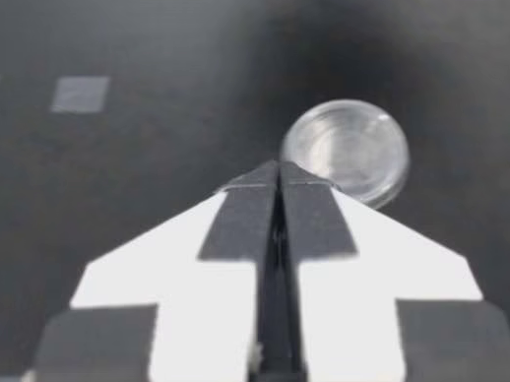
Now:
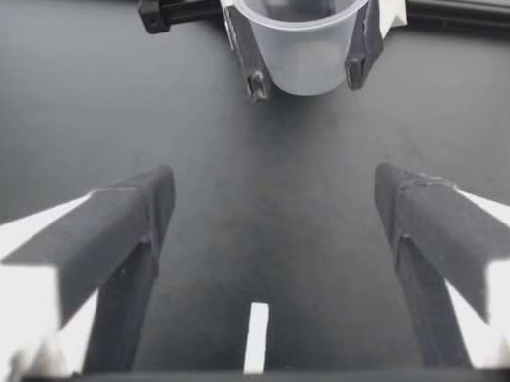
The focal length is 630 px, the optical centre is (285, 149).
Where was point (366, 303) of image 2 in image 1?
[448, 109]
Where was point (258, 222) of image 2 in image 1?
[309, 16]
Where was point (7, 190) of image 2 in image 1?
[6, 5]
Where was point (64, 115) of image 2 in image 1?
out of view
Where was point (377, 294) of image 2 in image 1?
[461, 96]
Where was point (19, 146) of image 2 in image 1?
out of view
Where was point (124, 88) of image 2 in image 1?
out of view
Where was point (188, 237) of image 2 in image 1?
[226, 44]
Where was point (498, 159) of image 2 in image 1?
out of view
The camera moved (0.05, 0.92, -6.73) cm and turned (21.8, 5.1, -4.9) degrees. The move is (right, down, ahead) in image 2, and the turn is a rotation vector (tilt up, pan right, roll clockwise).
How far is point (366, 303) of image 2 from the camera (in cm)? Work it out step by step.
In image 1: (448, 109)
Lens distortion: small
Corrected for the turn = (448, 109) rotated by (-21.8, -5.1, 4.9) degrees = (388, 367)
Shift in y = 367 - 303 = 64 px
Pixels from centre = 367 - 149 = 218 px
Depth = (focal length * move down - pixels from centre * move ahead) / shift = (630 * 0.92 - 218 * (-6.73)) / 64 = (579.6 - (-1467.14)) / 64 = 2046.74 / 64 = 32.0 cm
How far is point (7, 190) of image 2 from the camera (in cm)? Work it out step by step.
In image 1: (6, 5)
Lens distortion: small
Corrected for the turn = (6, 5) rotated by (-21.8, -5.1, 4.9) degrees = (-54, 220)
Shift in x = -54 - 7 = -61 px
Pixels from centre = -54 - 285 = -339 px
Depth = (focal length * move right - pixels from centre * move ahead) / shift = (630 * 0.05 - (-339) * (-6.73)) / (-61) = (31.5 - 2281.47) / (-61) = -2249.97 / (-61) = 36.9 cm
